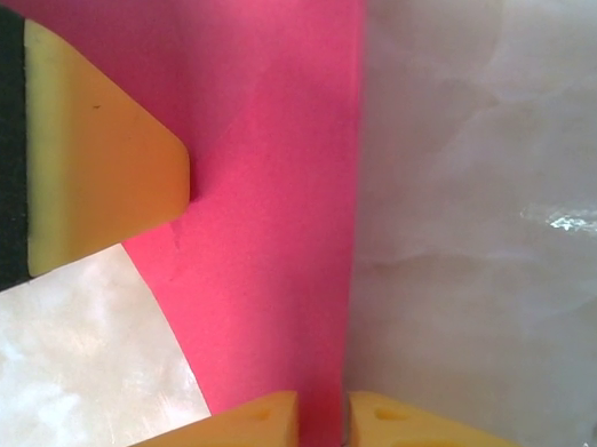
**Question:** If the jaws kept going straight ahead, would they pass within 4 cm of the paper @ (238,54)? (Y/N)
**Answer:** N

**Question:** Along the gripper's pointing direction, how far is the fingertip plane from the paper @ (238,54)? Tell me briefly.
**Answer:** Close to 3.6 cm.

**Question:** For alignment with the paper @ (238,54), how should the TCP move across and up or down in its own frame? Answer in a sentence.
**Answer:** It's 1.8 cm left and 6.7 cm up.

